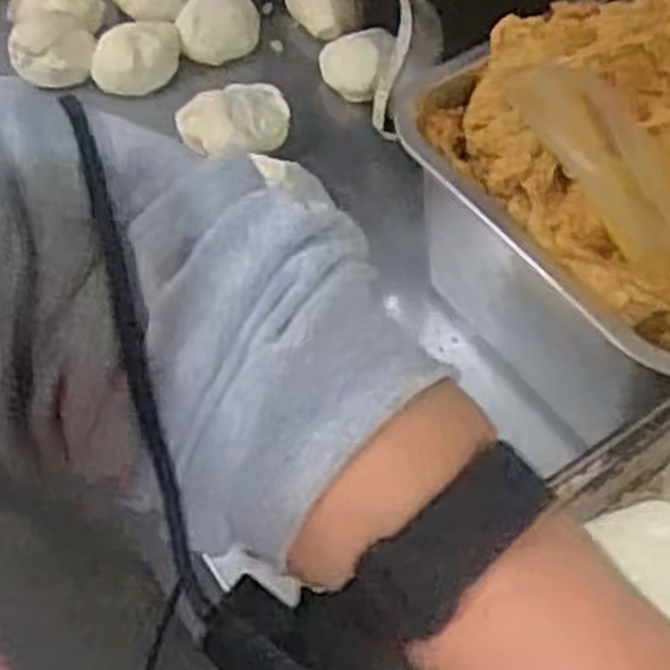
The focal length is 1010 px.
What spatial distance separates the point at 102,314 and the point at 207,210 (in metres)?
0.04

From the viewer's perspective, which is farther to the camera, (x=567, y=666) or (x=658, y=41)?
(x=658, y=41)

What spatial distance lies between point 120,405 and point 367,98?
1.857 ft

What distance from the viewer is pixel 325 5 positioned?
2.762 feet

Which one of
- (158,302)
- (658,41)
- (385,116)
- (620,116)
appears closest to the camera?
(158,302)

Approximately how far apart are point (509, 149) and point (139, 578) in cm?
32.4

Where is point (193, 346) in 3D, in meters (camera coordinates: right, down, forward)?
(-0.038, 0.003, 0.271)

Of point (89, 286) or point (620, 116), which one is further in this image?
point (620, 116)

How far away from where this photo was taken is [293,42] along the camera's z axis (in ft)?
2.81

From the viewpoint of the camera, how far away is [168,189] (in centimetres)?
28.3

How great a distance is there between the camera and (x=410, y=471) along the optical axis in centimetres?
27.1

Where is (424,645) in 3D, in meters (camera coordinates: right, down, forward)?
(0.024, 0.083, 0.274)

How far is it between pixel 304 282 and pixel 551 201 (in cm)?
30.8

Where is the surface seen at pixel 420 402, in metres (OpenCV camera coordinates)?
(0.023, 0.019, 0.280)

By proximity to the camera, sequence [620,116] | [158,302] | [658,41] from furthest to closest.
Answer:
[658,41], [620,116], [158,302]

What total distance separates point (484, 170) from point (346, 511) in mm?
341

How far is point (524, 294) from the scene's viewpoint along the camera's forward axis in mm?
608

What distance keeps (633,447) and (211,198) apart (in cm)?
19.6

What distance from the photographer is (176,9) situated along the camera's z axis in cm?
84.2

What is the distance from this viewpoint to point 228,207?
0.28 meters

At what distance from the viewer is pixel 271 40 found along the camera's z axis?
856mm

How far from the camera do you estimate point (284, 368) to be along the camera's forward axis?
264 mm

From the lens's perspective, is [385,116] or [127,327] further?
[385,116]
